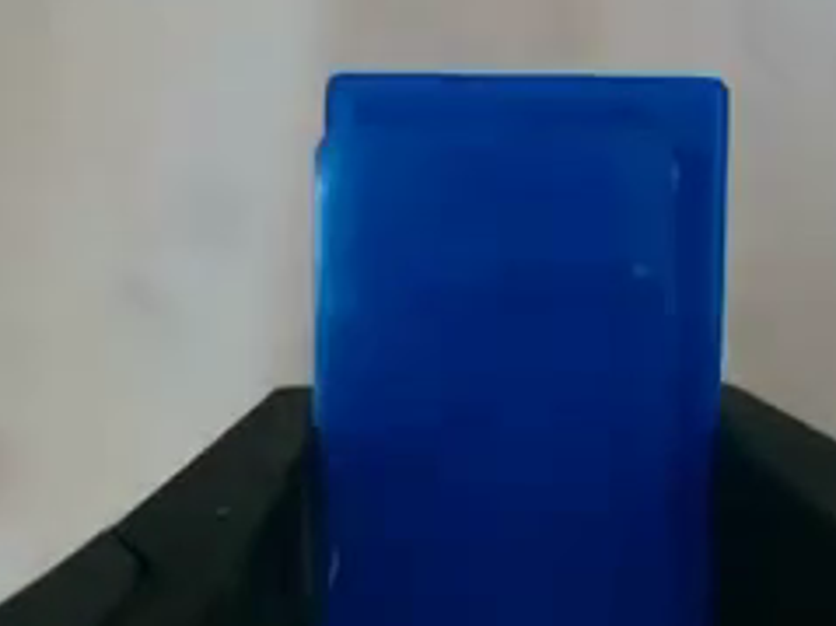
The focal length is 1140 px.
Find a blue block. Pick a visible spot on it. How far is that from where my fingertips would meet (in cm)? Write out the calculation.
Where the fingertips would meet: at (499, 427), depth ≈ 11.0 cm
Blue block: at (519, 194), depth ≈ 9.5 cm
Ahead = object depth - fingertip depth = 9.5 - 11.0 = -1.5 cm
Right of the fingertips ≈ 0.0 cm
Down from the fingertips ≈ -2.2 cm
Total distance = √(ahead² + right² + down²) = √((-1.5)² + 0.0² + (-2.2)²) = 2.7 cm
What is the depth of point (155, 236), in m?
0.197
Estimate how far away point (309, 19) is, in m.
0.195
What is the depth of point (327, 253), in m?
0.097
